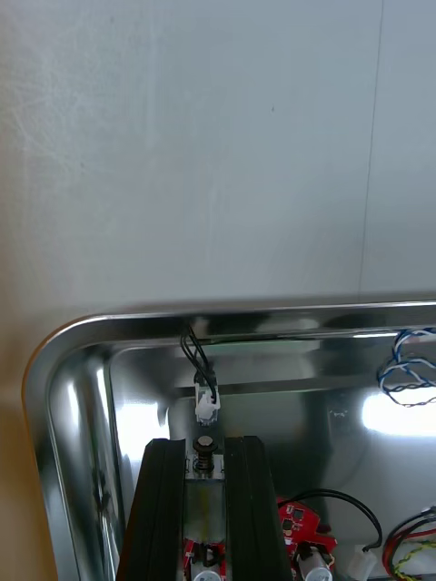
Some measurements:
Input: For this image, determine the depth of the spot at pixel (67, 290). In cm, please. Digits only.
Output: 16.9
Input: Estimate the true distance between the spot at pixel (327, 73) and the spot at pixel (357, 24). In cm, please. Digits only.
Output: 2.2
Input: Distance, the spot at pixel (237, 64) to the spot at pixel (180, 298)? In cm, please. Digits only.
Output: 10.5
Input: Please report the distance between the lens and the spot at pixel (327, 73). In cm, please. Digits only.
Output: 15.0
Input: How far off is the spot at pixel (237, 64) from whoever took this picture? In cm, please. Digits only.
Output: 14.7
